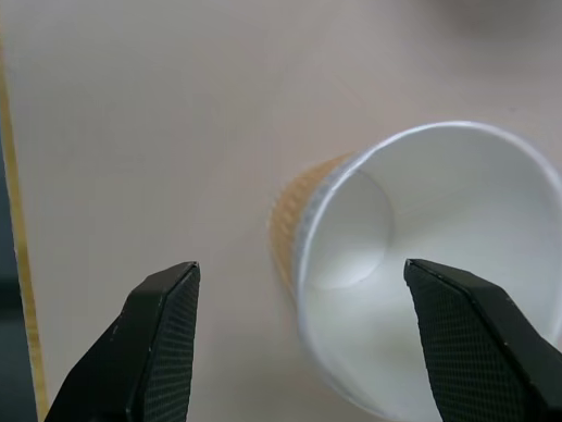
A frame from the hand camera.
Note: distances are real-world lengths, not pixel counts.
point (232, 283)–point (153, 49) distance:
10 centimeters
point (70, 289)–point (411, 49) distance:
17 centimeters
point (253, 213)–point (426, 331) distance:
10 centimeters
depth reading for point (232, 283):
17 centimeters
